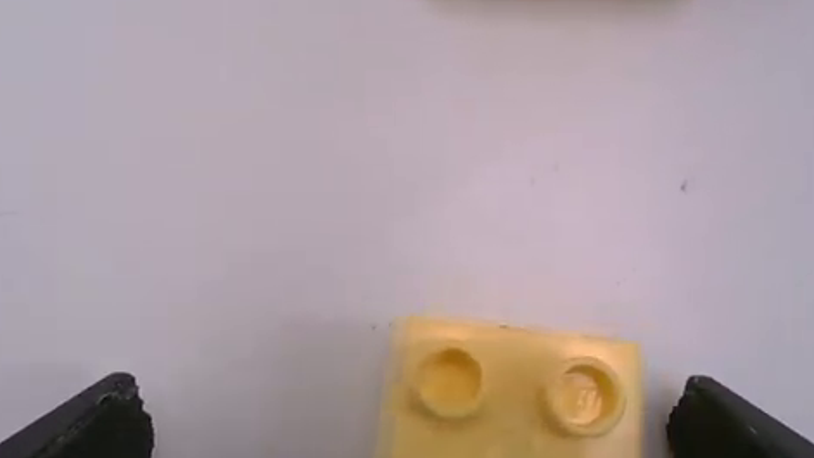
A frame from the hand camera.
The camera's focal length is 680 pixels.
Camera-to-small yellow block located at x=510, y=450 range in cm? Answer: 8.3 cm
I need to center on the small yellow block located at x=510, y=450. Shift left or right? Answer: right
